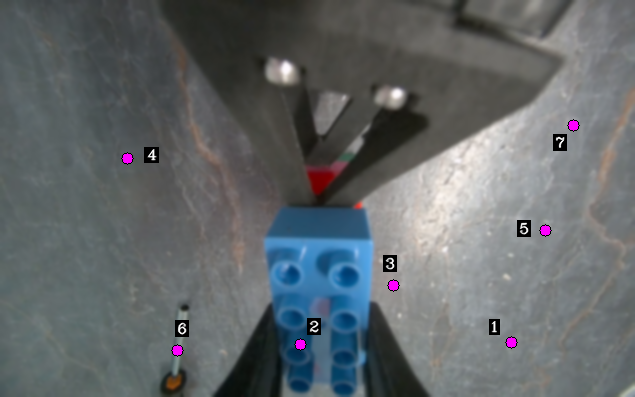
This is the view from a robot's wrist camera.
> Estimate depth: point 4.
~6.6 inches
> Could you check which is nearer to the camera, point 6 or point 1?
point 1
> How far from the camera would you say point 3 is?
~7.3 inches
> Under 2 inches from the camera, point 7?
nope
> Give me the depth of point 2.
~2.9 inches
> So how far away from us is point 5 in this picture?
~6.2 inches
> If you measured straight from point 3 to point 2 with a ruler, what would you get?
~5.2 inches
